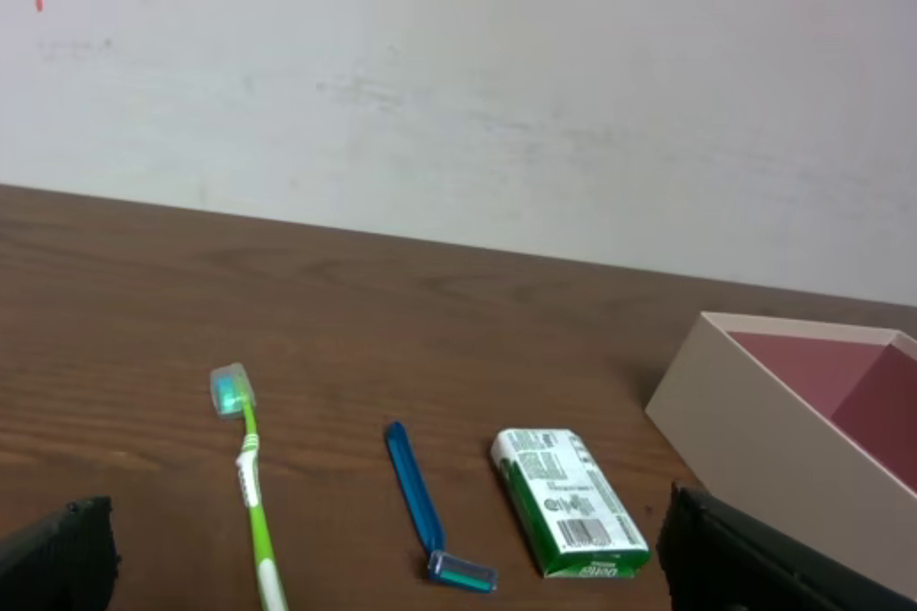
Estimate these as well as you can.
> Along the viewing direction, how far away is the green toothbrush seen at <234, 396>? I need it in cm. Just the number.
34.5
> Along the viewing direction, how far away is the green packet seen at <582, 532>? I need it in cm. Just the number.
28.9
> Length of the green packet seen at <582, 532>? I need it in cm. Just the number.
8.7
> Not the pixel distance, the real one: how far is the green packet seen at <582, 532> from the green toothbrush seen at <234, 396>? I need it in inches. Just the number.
8.2
